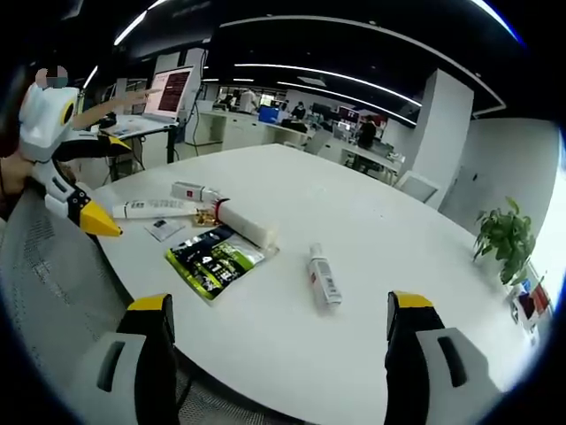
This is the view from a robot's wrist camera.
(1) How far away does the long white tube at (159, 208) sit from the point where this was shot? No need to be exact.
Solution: 31 cm
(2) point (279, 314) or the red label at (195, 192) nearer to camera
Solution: Point (279, 314)
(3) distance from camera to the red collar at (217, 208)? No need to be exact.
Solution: 35 cm
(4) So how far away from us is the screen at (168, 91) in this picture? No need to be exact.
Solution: 55 cm
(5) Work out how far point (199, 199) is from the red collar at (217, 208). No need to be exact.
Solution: 8 cm
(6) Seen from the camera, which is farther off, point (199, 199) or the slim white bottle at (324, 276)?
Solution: Point (199, 199)
